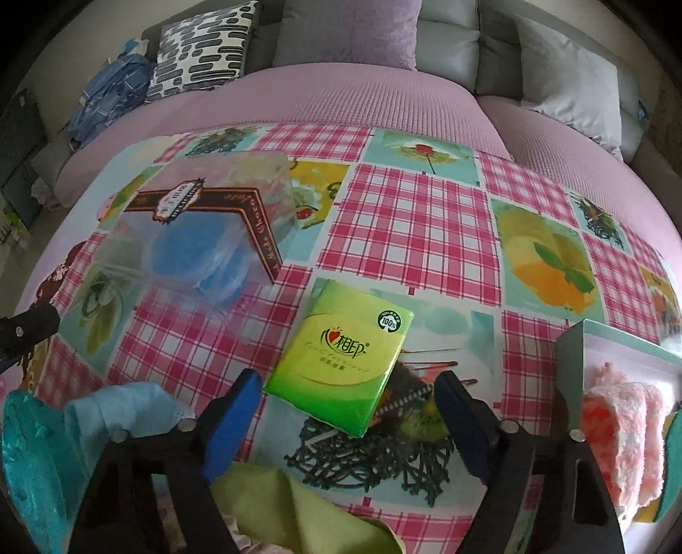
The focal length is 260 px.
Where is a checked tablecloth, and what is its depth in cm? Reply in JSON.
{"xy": [418, 222], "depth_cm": 18.1}
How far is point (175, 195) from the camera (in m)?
0.110
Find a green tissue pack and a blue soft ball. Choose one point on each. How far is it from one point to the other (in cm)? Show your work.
Green tissue pack: at (341, 358), depth ~ 11.0 cm
Blue soft ball: at (200, 256), depth ~ 10.6 cm
Difference across the image ~ 7.9 cm
Depth difference = 11.0 - 10.6 = 0.4 cm
Distance = sqrt(difference across the image**2 + depth difference**2) = sqrt(7.9**2 + 0.4**2) = 7.9 cm
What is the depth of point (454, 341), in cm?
13.7
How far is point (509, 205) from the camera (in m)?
0.196
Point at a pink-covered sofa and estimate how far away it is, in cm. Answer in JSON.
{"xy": [341, 98], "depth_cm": 32.9}
